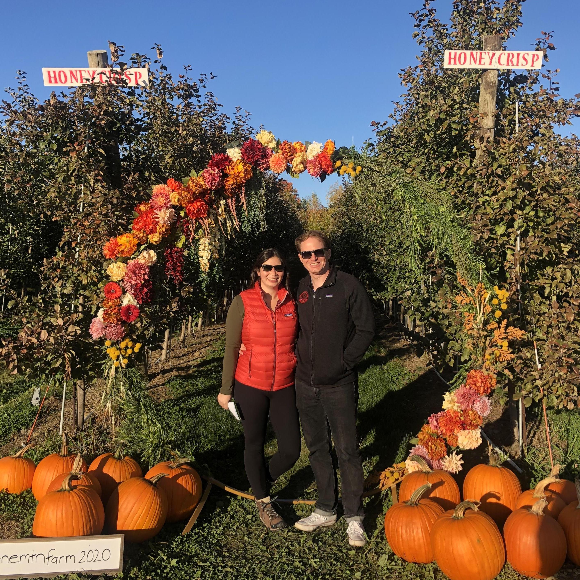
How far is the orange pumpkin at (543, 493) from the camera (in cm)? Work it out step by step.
Edges: (521, 493), (565, 505)
Actual size: about 24.8 cm
Size in the image = sqrt((565 - 521)^2 + (505 - 493)^2) = 46 px
Focal length: about 470 px
Distance = focal length * actual size / size in the image = 470 * 24.8 / 46 = 253.4 cm
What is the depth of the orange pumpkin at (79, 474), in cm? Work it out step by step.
Edges: (46, 490), (101, 490)
Actual size: about 32.3 cm
Size in the image = 101 - 46 = 55 px
Distance = focal length * actual size / size in the image = 470 * 32.3 / 55 = 276.0 cm
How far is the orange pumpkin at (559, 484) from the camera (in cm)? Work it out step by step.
Edges: (551, 469), (575, 499)
Actual size: about 21.6 cm
Size in the image = sqrt((575 - 551)^2 + (499 - 469)^2) = 38 px
Distance = focal length * actual size / size in the image = 470 * 21.6 / 38 = 267.2 cm
